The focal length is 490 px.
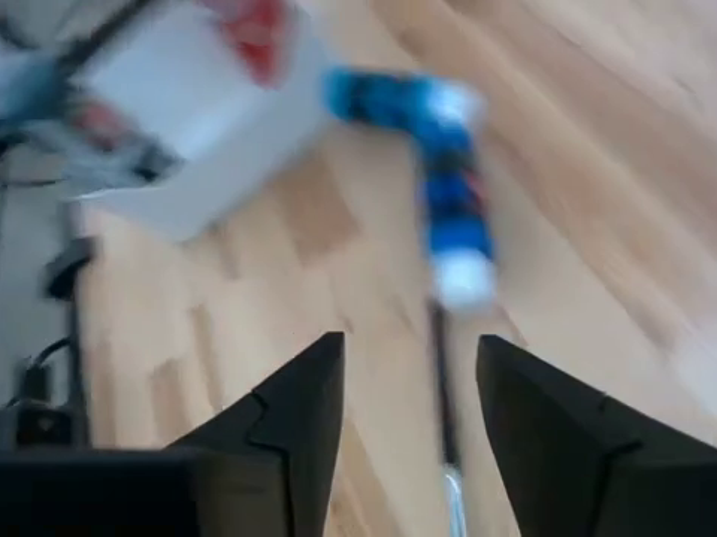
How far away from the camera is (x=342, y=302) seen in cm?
28.3

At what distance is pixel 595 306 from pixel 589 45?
0.162 m

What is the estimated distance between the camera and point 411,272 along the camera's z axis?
0.270 meters

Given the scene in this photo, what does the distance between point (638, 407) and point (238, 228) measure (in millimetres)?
266

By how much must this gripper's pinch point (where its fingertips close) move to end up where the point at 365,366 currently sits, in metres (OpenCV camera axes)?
(-0.009, 0.033, 0.150)

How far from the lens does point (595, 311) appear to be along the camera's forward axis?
21.9 cm

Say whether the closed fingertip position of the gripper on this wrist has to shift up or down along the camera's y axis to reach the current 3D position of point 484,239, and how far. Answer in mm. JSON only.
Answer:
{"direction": "up", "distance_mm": 33}

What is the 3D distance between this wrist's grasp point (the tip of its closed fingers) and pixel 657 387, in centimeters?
14.4

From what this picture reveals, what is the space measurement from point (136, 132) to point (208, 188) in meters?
0.057

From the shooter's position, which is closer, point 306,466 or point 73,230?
point 306,466

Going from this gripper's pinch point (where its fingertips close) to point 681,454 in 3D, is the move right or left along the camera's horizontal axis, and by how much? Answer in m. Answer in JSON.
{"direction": "right", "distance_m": 0.027}

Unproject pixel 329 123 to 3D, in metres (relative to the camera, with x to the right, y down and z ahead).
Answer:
(-0.020, -0.102, 0.340)

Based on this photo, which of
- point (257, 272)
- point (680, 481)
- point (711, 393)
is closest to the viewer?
point (680, 481)

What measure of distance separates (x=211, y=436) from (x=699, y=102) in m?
0.278

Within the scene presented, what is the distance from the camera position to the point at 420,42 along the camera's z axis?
346 mm

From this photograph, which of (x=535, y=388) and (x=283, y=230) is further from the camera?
(x=283, y=230)

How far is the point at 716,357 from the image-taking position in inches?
7.53

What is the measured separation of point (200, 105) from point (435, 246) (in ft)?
0.939

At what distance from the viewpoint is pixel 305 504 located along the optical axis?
0.071 m

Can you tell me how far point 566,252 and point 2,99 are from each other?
0.301m

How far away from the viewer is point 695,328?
0.198 m

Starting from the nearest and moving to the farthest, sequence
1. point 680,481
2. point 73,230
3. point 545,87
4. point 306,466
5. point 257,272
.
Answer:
1. point 680,481
2. point 306,466
3. point 545,87
4. point 257,272
5. point 73,230

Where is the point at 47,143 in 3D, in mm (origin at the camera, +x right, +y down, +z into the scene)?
(-176, -70, 275)

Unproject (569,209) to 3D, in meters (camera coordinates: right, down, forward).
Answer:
(0.107, -0.030, 0.244)

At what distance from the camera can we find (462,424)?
22.4 cm

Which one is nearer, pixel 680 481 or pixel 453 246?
pixel 680 481

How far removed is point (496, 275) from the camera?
24.7cm
